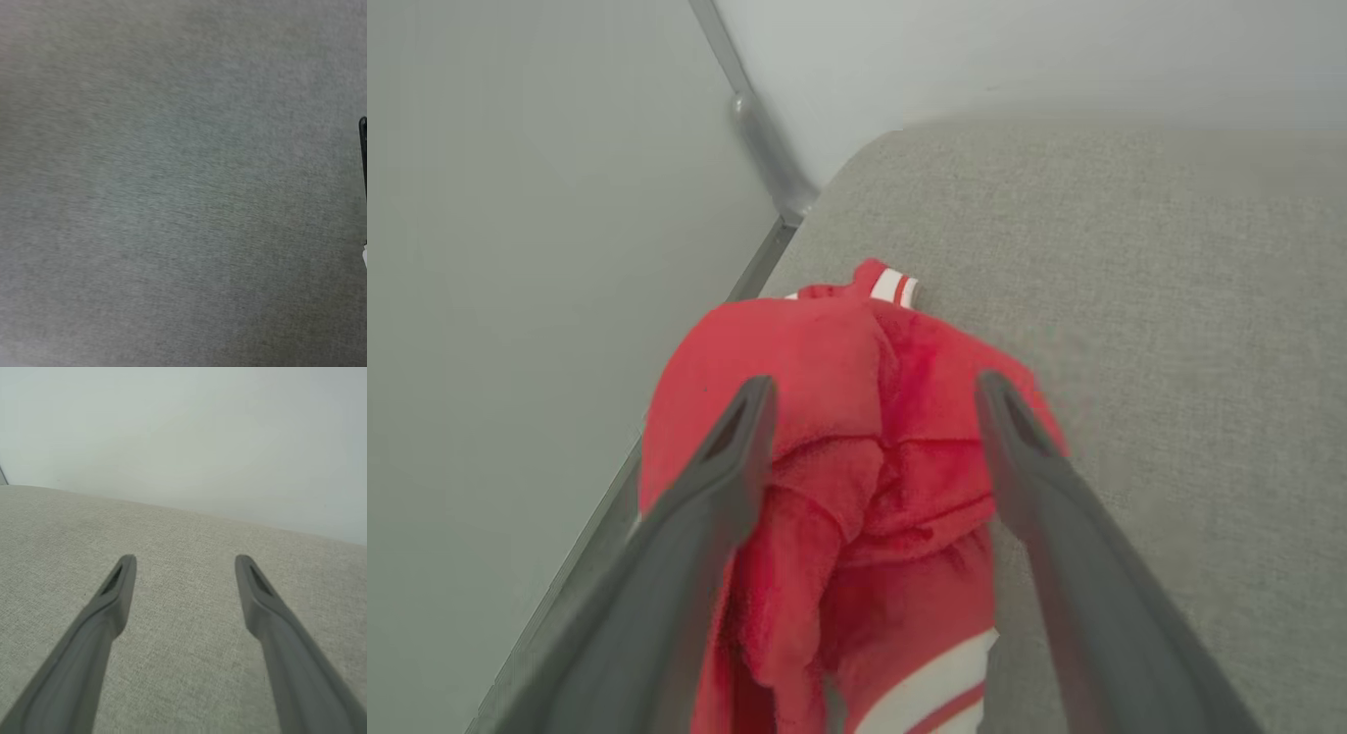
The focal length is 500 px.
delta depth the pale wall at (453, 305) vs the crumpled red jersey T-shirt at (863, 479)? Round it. Roughly 26 cm.
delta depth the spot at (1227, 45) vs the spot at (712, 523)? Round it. Roughly 26 cm.
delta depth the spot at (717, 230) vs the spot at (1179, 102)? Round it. Roughly 23 cm.
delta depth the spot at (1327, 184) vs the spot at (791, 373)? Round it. Roughly 9 cm.
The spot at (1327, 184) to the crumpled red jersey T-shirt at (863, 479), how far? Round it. Roughly 31 cm.
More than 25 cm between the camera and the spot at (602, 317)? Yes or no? Yes.
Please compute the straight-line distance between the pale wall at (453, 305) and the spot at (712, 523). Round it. Roughly 46 cm.
